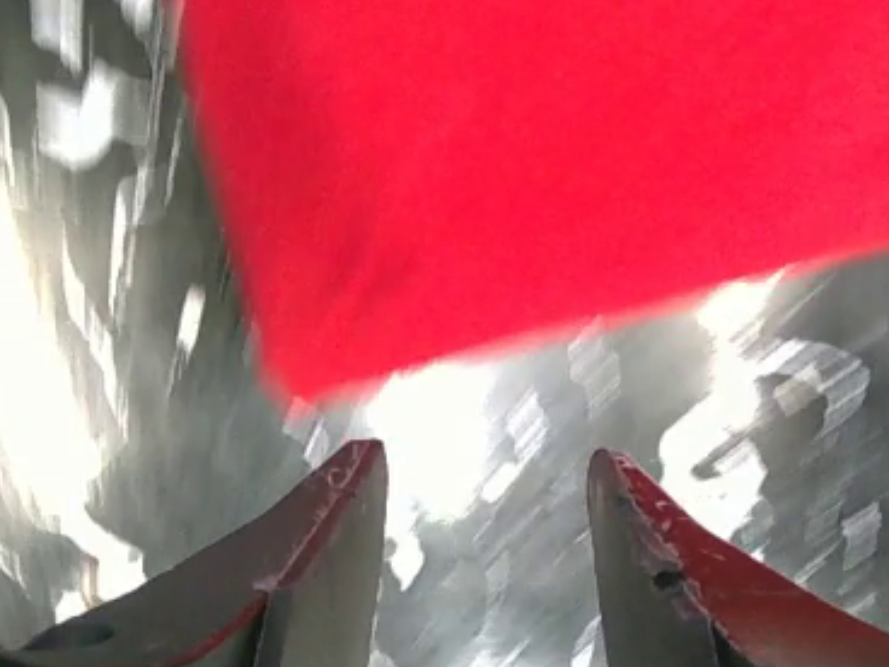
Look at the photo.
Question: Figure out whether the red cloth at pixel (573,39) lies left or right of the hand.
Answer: right

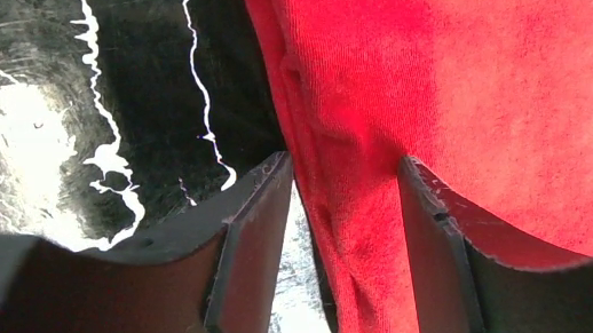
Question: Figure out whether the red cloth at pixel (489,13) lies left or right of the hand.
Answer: right

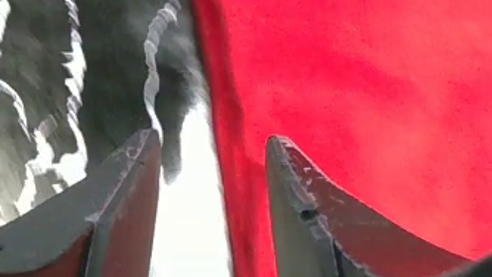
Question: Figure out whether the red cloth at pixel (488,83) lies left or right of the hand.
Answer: right

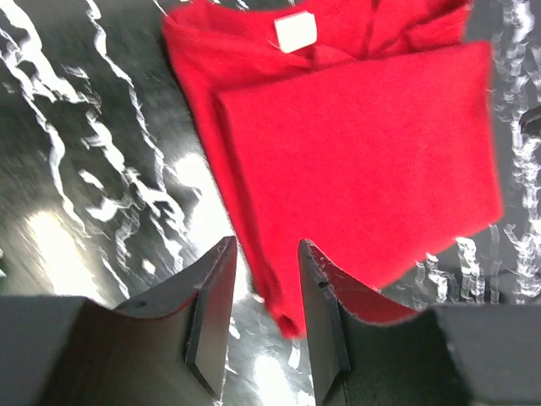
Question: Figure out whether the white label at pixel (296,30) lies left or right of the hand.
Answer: right

